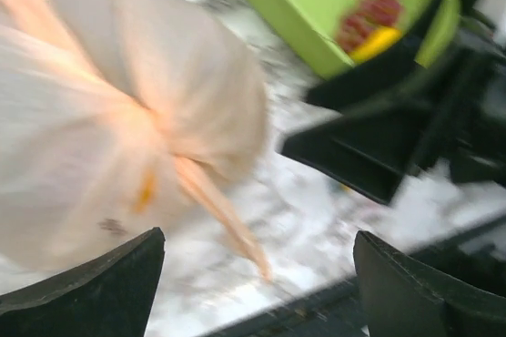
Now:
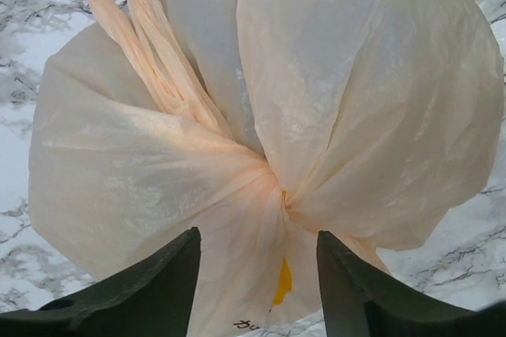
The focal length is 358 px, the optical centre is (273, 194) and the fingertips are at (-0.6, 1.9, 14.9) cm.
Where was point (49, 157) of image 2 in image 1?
out of view
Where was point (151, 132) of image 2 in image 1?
[46, 54]
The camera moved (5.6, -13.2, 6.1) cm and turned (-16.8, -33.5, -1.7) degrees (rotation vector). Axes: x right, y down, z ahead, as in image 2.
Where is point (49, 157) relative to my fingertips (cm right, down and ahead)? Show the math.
Match in image 1: out of view, so can't triangulate
Depth ≈ 18.2 cm
Right of the camera = (x - centre x) * depth / focal length = (49 - 273) * 18.2 / 358 = -11.4 cm
Down from the camera = (y - centre y) * depth / focal length = (157 - 194) * 18.2 / 358 = -1.9 cm
From the fingertips = (right, down, depth) - fingertips = (-11.4, -1.9, 18.2) - (-0.6, 1.9, 14.9) = (-10.8, -3.8, 3.3) cm
Between the fingers? no
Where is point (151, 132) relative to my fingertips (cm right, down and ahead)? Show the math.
Match in image 1: (46, 54)
Lens distortion: small
Without the rotation = (46, 54) rotated by (16.8, 33.5, 1.7) degrees = (272, -53)
Parallax in y = -53 - 132 = -185 px
Pixels from centre = -53 - 194 = -247 px
Depth = (focal length * move down - pixels from centre * move ahead) / parallax = (358 * (-13.2) - (-247) * 6.1) / (-185) = (-4725.6 - (-1506.7)) / (-185) = -3218.9 / (-185) = 17.4 cm
Right of the camera = (x - centre x) * depth / focal length = (151 - 273) * 17.4 / 358 = -5.9 cm
Down from the camera = (y - centre y) * depth / focal length = (132 - 194) * 17.4 / 358 = -3.0 cm
From the fingertips = (right, down, depth) - fingertips = (-5.9, -3.0, 17.4) - (-0.6, 1.9, 14.9) = (-5.3, -4.9, 2.5) cm
Between the fingers? no
